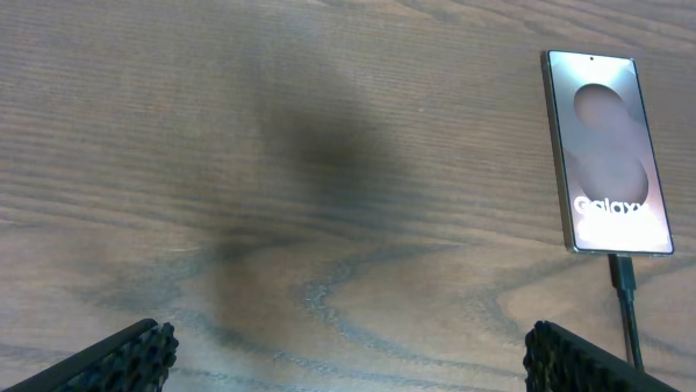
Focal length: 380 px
### What's the distance between the gripper's fingertips and the phone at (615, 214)? I need it in centimetres. Just the number.
26.0

